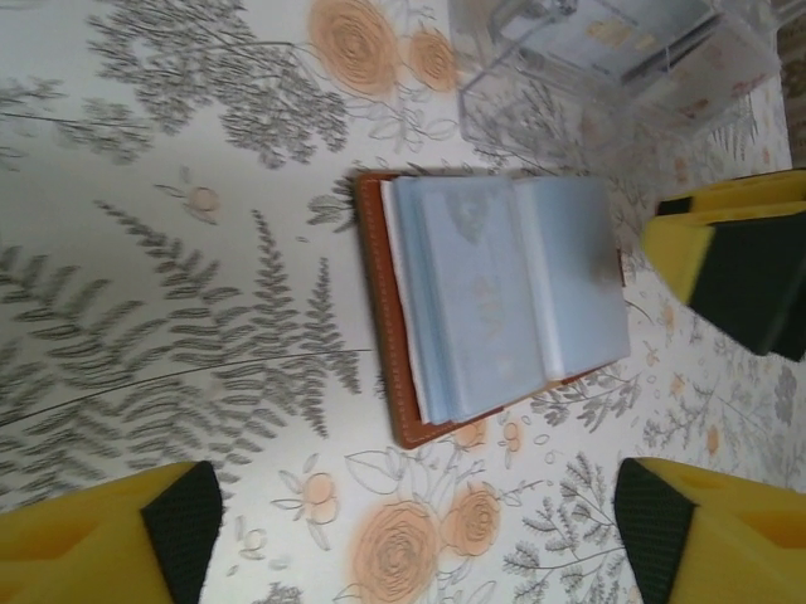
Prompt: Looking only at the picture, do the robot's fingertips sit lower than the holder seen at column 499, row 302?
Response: Yes.

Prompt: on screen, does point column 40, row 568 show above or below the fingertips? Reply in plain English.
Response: Point column 40, row 568 appears below the fingertips in the picture.

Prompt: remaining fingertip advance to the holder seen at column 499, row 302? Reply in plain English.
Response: The forward offset of the holder seen at column 499, row 302 from the gripper's fingertips along the gripper's pointing direction is 11.8 cm.

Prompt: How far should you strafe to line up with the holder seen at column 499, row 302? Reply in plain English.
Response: The left-right offset of the holder seen at column 499, row 302 with respect to the end effector is 3.7 cm to the right.

